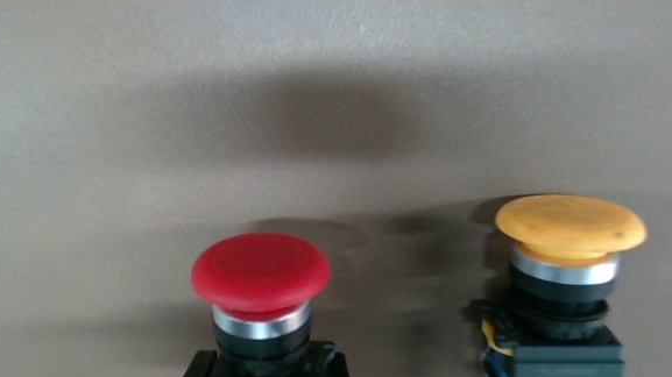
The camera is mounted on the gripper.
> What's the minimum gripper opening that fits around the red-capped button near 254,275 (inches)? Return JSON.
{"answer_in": 1.5}
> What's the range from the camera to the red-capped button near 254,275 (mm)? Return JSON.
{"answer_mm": 123}
